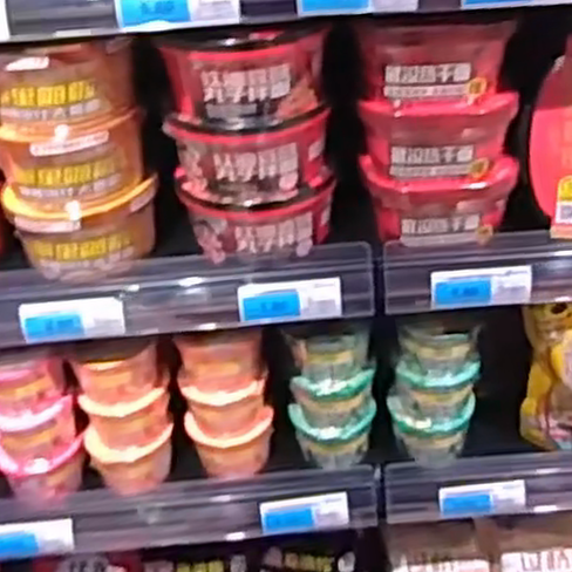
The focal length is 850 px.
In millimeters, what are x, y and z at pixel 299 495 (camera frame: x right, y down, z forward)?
(17, 241, 1050)

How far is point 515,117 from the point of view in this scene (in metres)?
0.787

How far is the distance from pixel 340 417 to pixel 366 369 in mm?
66

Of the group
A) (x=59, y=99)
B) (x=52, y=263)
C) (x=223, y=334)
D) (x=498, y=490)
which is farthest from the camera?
(x=498, y=490)

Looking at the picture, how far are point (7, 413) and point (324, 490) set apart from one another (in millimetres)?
367

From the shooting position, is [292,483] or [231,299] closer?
[231,299]

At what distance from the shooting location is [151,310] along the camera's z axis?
2.793 ft

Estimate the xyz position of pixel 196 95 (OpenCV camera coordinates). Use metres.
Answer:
(-0.079, -0.168, 0.733)

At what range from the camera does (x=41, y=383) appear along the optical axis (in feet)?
3.091

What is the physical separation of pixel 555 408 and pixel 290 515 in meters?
0.326

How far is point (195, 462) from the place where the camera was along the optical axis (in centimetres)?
105.4

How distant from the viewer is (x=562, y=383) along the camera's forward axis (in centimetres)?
94.2

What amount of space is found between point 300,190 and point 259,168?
55 millimetres

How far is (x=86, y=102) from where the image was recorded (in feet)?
2.426

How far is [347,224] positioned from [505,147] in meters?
0.179

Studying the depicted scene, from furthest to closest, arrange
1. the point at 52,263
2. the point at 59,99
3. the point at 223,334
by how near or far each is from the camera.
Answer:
the point at 223,334 > the point at 52,263 > the point at 59,99

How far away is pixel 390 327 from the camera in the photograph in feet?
3.169

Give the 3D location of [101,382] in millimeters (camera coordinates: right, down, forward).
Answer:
(-196, 99, 938)

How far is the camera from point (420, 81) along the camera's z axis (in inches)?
28.87

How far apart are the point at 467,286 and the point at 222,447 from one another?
350mm

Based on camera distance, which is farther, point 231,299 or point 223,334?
point 223,334

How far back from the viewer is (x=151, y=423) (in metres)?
0.988

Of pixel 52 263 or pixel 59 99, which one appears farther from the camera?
pixel 52 263
